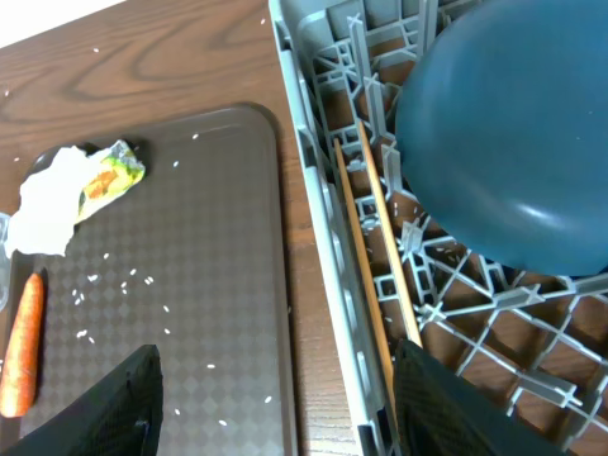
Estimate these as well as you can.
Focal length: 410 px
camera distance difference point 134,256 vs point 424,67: 126 millimeters
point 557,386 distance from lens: 265 millimeters
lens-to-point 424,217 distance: 335 millimeters
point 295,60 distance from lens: 301 millimeters
